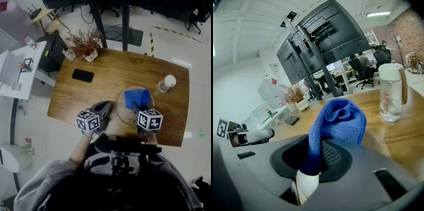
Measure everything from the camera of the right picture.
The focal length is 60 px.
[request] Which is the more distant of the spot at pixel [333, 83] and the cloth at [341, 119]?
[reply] The spot at pixel [333, 83], by depth.
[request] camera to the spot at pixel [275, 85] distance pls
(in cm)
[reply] About 135.1 cm.
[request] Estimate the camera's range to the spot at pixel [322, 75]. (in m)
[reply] 1.676 m.
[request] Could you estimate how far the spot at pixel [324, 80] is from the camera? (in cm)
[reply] About 182.3 cm.
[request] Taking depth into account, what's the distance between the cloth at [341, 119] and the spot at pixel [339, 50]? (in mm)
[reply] Close to 630 mm.
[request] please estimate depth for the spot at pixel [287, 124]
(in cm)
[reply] Somewhere near 42.7 cm.
